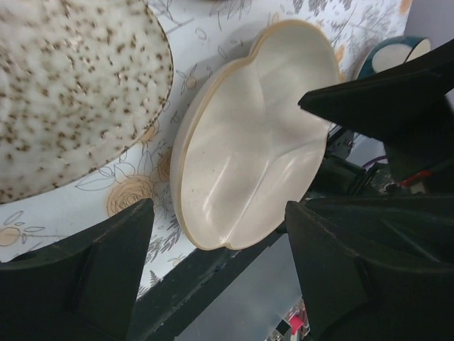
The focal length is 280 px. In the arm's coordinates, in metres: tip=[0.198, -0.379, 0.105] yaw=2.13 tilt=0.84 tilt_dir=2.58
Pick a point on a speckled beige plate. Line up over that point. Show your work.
Speckled beige plate: at (87, 65)
Spot straight below the gripper: (138, 155)
Error right in the image ≈ -0.024 m
Error up in the image ≈ 0.066 m
Image right, in the arm's axes = (cos(yaw), sin(yaw)) = (cos(2.13), sin(2.13)) = (-0.531, 0.848)
Image up, in the arm's axes = (-sin(yaw), cos(yaw)) = (-0.848, -0.531)
Move = error right * image right + error up * image up = -0.024 * (-0.531, 0.848) + 0.066 * (-0.848, -0.531) = (-0.043, -0.055) m
Goal = tip + move = (0.198, -0.379) + (-0.043, -0.055) = (0.155, -0.434) m
Length of the move = sqrt((-0.043)^2 + (-0.055)^2) = 0.070 m
Lined up before the move (within 0.02 m)? 0.070 >= 0.02, so no
